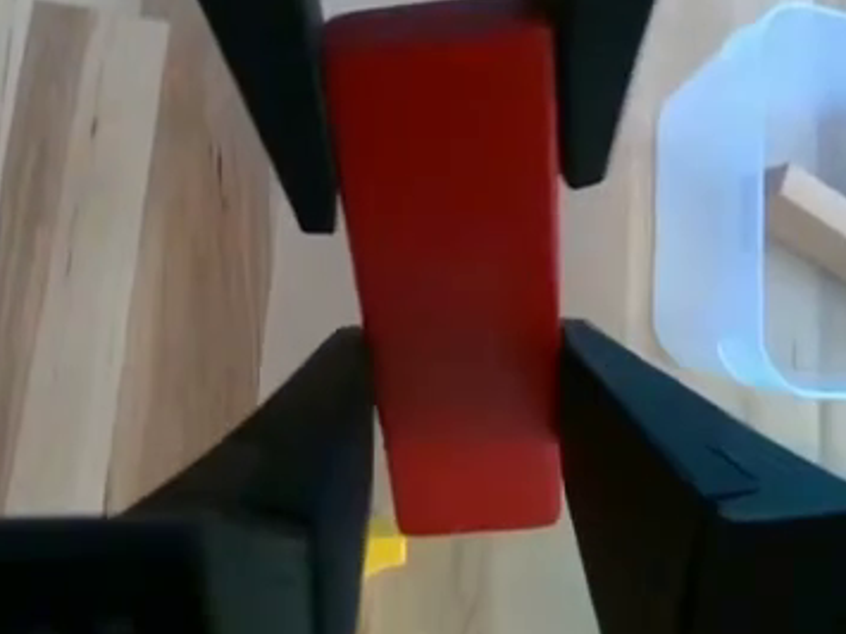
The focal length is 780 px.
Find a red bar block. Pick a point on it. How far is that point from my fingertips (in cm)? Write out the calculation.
Where the fingertips would meet: pixel (465, 360), depth: about 10.9 cm
Red bar block: pixel (439, 67), depth: about 8.2 cm
Ahead = object depth - fingertip depth = 8.2 - 10.9 = -2.7 cm
Right of the fingertips: about -0.5 cm
Down from the fingertips: about -3.6 cm
Distance = sqrt(ahead^2 + right^2 + down^2) = sqrt((-2.7)^2 + (-0.5)^2 + (-3.6)^2) = 4.5 cm
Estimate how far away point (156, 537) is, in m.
0.036
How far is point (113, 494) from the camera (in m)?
0.236
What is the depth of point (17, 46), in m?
0.248
